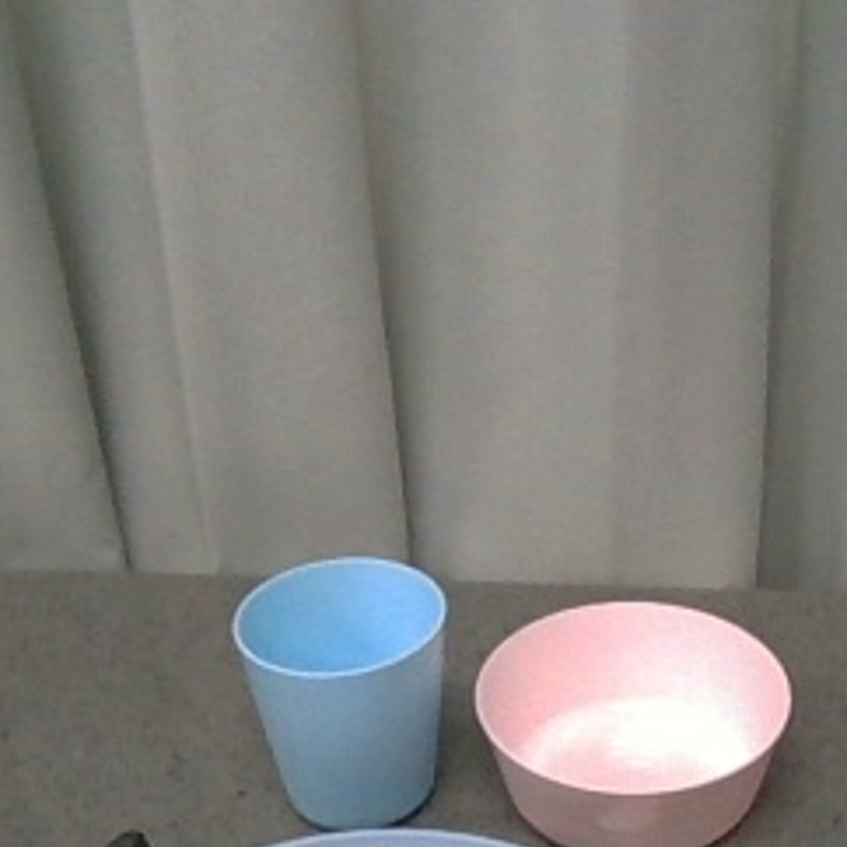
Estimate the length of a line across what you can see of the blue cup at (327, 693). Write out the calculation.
True span ≈ 6.6 cm
Edge pixels: (253, 693), (439, 693)
Apparent span = 439 - 253 = 186 px
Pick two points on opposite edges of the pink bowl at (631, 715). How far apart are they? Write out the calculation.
True span ≈ 11.5 cm
Edge pixels: (484, 731), (782, 731)
Apparent span = 782 - 484 = 298 px
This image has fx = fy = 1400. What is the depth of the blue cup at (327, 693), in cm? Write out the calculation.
Distance from the camera = focal length * true span / apparent span = 1400 * 6.6 / 186 = 49.7 cm
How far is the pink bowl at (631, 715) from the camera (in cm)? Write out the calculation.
Distance from the camera = focal length * true span / apparent span = 1400 * 11.5 / 298 = 54.0 cm
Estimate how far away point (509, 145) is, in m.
0.578
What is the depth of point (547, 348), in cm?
62.4
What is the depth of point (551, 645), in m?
0.576
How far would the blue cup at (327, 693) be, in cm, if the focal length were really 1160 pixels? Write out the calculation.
Distance from the camera = focal length * true span / apparent span = 1160 * 6.6 / 186 = 41.2 cm
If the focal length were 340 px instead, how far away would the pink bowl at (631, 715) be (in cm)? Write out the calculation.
Distance from the camera = focal length * true span / apparent span = 340 * 11.5 / 298 = 13.1 cm
